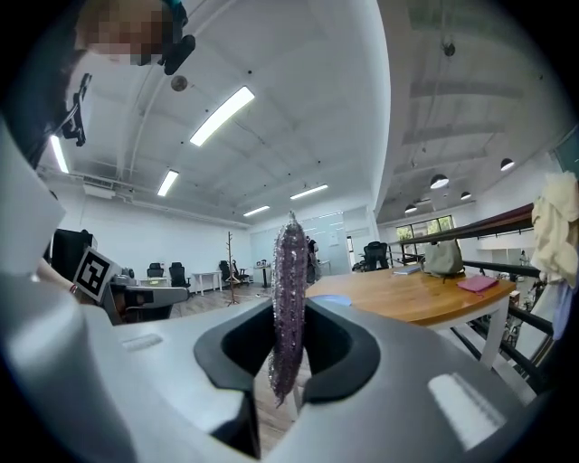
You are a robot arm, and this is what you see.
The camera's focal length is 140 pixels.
please estimate depth for the spot at pixel (331,220)
4.78 m
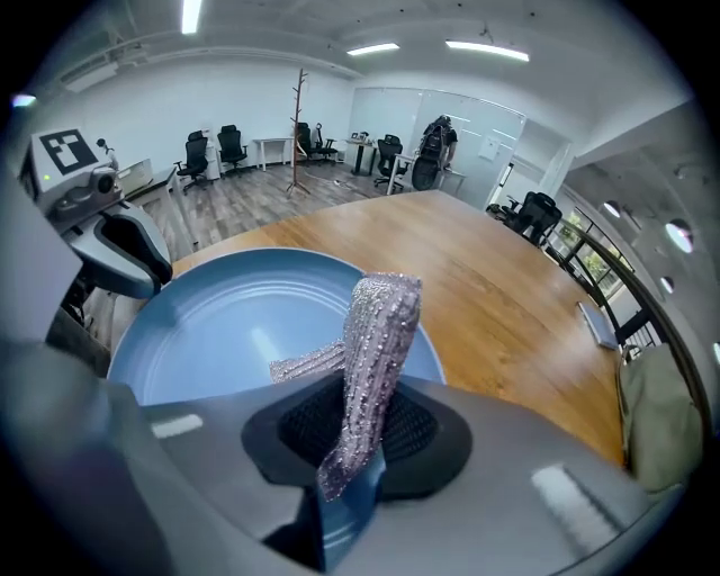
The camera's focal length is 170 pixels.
please estimate depth for the spot at pixel (208,227)
1.50 m
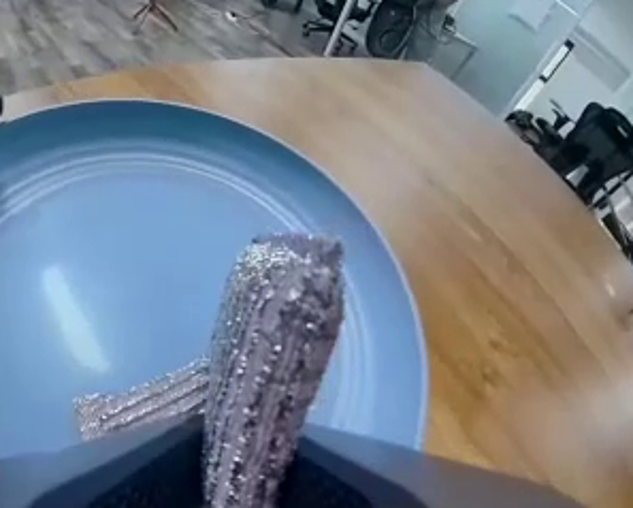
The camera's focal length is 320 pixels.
please estimate depth for the spot at pixel (365,408)
0.13 m
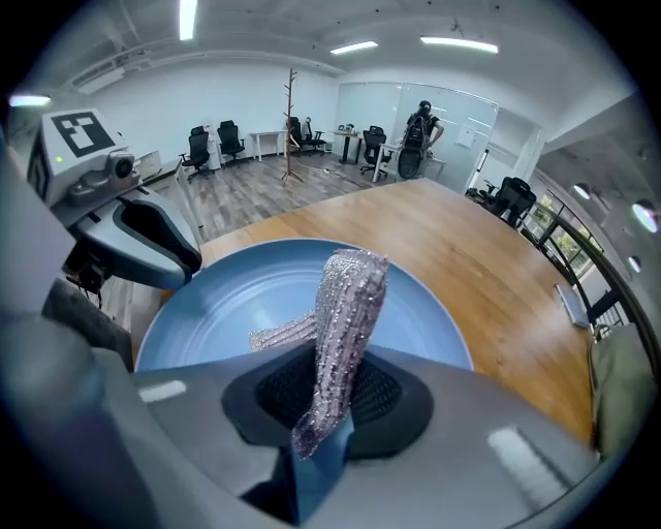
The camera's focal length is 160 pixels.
please estimate depth for the spot at pixel (326,146)
4.47 m
